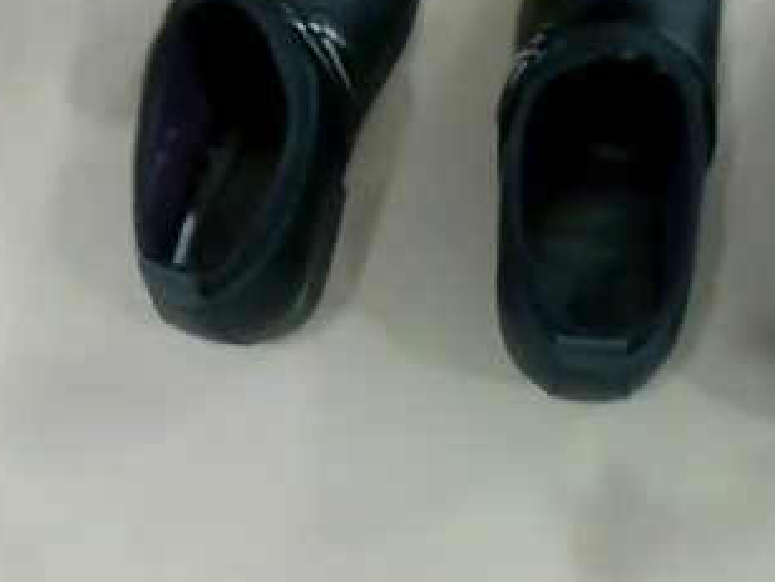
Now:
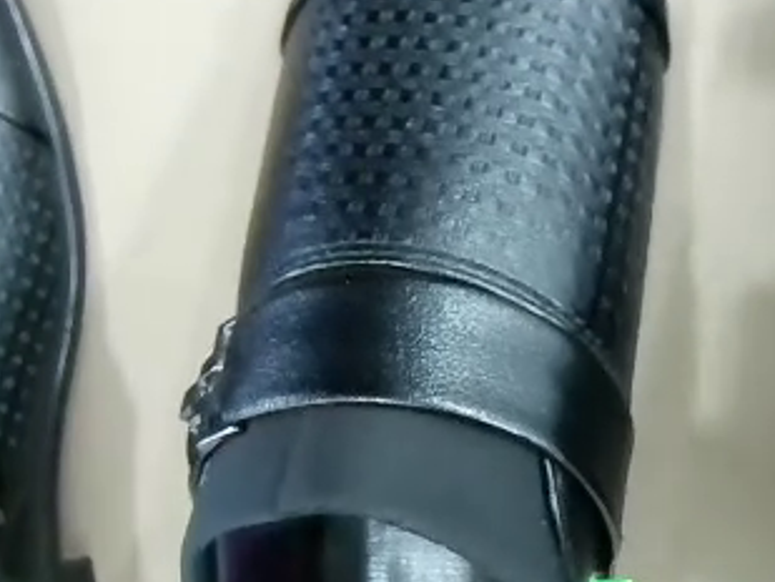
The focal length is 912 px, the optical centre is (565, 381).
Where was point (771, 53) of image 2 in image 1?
out of view
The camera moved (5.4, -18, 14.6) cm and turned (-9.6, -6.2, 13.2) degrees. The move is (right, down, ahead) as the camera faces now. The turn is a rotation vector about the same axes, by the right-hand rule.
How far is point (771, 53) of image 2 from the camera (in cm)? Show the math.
Match in image 1: out of view, so can't triangulate
Estimated depth ~ 20.1 cm
